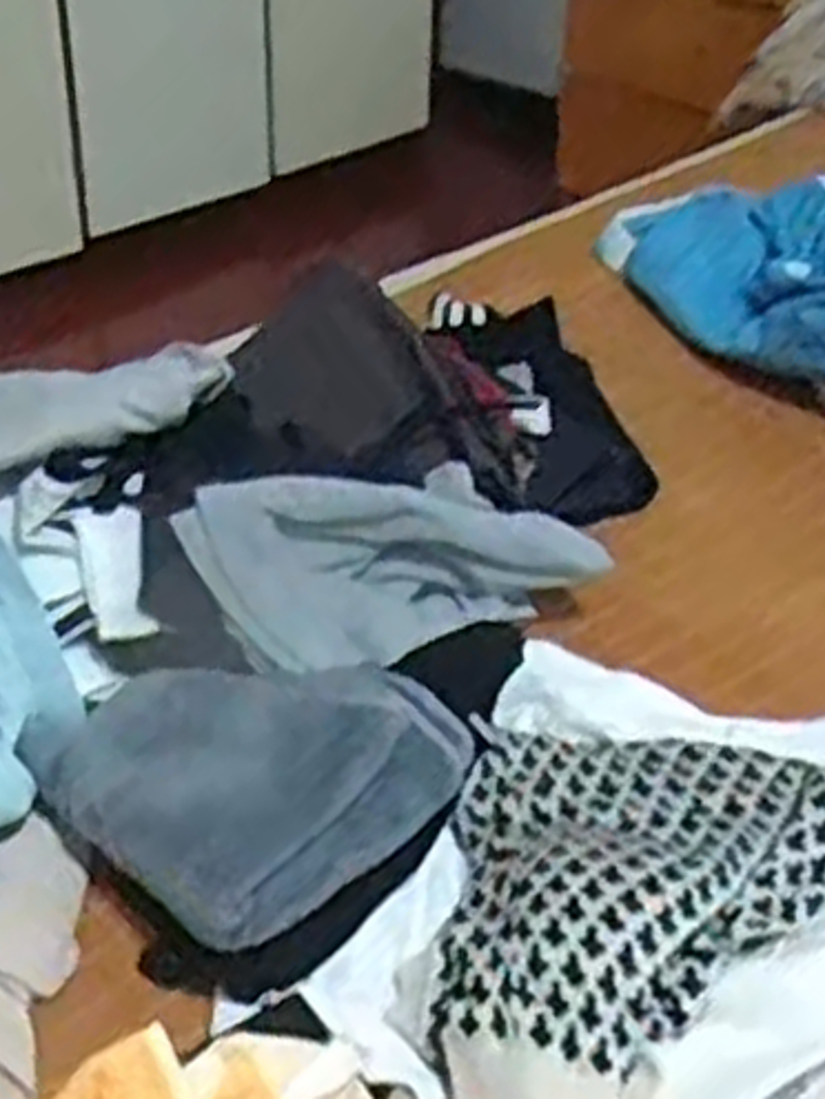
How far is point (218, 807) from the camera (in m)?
0.746
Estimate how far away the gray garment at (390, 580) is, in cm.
91.2
